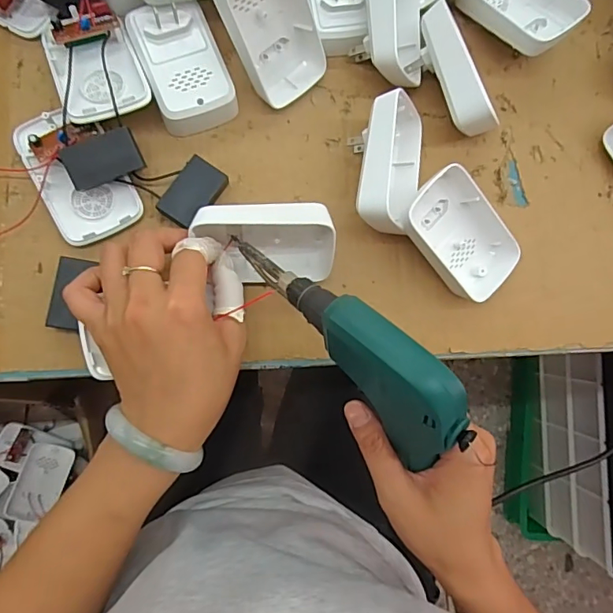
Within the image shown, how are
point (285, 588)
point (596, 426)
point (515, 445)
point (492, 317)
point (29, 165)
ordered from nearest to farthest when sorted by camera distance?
point (285, 588) < point (29, 165) < point (492, 317) < point (596, 426) < point (515, 445)

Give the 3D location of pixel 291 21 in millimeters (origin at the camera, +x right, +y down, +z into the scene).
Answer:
(-11, -210, 347)

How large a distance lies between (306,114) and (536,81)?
7.86 inches

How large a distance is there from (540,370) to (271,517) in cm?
88.2

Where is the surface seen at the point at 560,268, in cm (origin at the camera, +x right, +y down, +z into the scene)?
(20.8, -3.2, 39.1)

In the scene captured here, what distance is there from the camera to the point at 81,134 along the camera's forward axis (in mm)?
331

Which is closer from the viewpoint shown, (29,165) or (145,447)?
(145,447)

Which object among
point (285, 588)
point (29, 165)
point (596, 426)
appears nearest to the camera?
point (285, 588)

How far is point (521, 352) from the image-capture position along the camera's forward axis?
1.246 feet

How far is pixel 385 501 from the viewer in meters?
0.295

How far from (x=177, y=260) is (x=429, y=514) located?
210 millimetres

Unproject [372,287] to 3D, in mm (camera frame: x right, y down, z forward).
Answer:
(51, -15, 370)

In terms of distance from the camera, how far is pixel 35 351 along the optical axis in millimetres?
338

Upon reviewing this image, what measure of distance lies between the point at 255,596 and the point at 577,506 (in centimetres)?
93.7

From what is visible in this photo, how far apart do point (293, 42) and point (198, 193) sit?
5.42 inches

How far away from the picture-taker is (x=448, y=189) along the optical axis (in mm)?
353

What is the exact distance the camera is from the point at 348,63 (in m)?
0.379

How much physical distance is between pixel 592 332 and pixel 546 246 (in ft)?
0.262

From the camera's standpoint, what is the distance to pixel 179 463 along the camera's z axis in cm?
29.0

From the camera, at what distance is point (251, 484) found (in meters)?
0.462

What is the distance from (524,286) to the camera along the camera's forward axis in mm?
383

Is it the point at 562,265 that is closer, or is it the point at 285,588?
the point at 285,588
